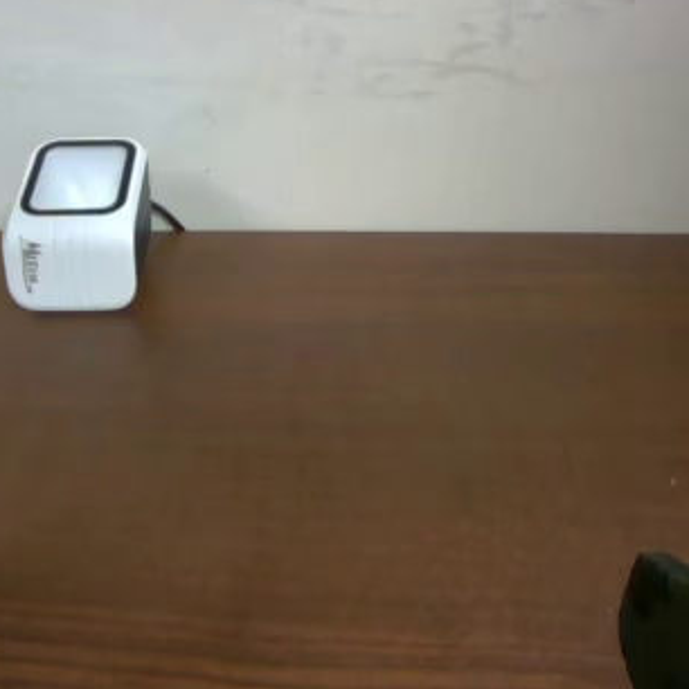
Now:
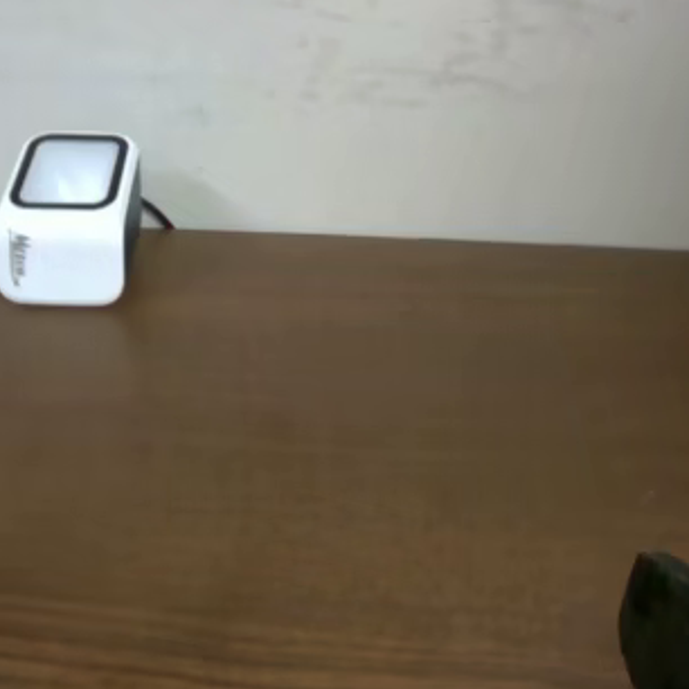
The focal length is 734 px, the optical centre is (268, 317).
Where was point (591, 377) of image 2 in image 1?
[608, 365]
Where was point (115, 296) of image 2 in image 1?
[128, 300]
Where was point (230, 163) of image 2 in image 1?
[239, 163]
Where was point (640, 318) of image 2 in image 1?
[657, 304]
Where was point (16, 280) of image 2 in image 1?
[30, 287]
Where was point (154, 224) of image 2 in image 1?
[165, 226]
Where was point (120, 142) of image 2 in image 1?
[128, 147]
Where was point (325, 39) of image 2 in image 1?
[329, 35]
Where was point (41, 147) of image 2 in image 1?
[50, 154]
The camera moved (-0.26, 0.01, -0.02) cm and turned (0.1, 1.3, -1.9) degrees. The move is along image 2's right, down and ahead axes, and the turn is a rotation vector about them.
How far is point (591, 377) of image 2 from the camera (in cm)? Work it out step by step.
Same point in image 1: (608, 365)
Lens distortion: small
Corrected for the turn = (608, 365) rotated by (-0.1, -1.3, 1.9) degrees = (586, 377)
Parallax in x = 586 - 591 = -5 px, too small to triangulate
Depth by eye ≈ 44.5 cm
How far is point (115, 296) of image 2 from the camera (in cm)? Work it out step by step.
Same point in image 1: (128, 300)
Lens distortion: small
Corrected for the turn = (128, 300) rotated by (-0.1, -1.3, 1.9) degrees = (111, 296)
Parallax in x = 111 - 115 = -4 px, too small to triangulate
Depth by eye ≈ 50.5 cm
